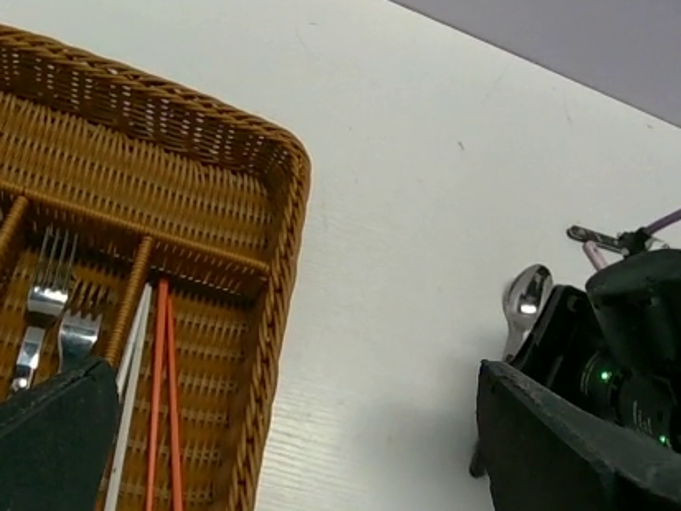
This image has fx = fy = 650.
Compute the depth of the wicker tray at (292, 221) in camera coordinates. Round it. Reply in plain English.

Around 48 centimetres.

Not the pixel distance, the real one: how far is the wicker tray at (292, 221) from the point at (200, 271)? Round it. Reply in plain English.

approx 8 centimetres

Range to the point at (447, 351)? Round it. Reply in plain English.

It's roughly 56 centimetres from the lens.

How far away from the viewer does the point at (500, 464) sit? Round it. Reply in plain English.

Looks like 13 centimetres.

Along the viewing direction, how far away is the point at (200, 271)? Round it. Reply in plain English.

About 46 centimetres.

